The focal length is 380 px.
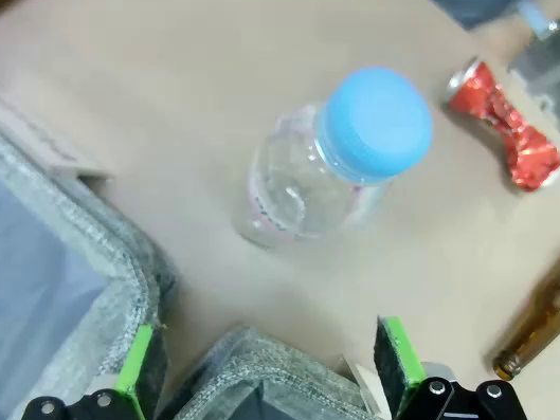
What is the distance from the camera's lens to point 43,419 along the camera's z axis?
72mm

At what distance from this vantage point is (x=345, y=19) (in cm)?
31.1

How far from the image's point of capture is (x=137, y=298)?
14.5 centimetres

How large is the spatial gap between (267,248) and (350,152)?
165 mm

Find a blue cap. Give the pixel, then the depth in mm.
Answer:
[377,124], 100 mm

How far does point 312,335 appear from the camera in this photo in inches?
10.09

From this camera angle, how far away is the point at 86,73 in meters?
0.257

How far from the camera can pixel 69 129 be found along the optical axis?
0.247 m

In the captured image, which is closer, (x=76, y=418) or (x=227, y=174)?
(x=76, y=418)

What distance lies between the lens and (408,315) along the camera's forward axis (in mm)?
272

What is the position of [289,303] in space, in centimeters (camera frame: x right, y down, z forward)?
(0.7, 6.3, 25.7)

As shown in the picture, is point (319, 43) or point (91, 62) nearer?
point (91, 62)

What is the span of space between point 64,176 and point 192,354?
140 millimetres

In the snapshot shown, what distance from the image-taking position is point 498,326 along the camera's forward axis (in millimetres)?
287

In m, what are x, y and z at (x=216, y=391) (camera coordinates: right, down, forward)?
(-0.027, 0.079, 0.154)

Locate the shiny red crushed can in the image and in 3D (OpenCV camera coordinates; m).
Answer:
(504,123), at (0.185, -0.072, 0.275)

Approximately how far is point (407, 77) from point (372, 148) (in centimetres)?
24.9

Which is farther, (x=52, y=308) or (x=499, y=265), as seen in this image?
(x=499, y=265)

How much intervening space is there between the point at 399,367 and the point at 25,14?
0.370 m
